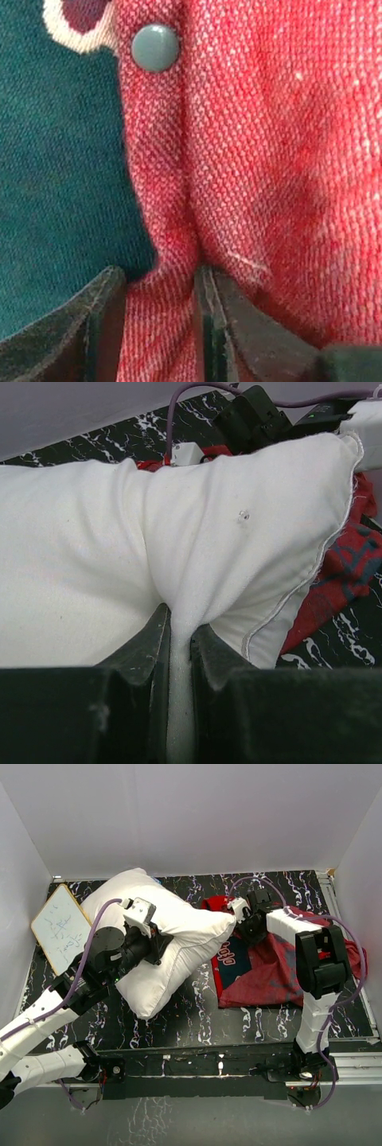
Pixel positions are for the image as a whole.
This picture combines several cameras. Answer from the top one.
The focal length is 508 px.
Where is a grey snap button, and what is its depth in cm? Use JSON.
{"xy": [154, 46], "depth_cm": 11.8}
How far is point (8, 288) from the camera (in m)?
0.152
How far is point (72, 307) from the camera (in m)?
0.104
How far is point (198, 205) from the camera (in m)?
0.131
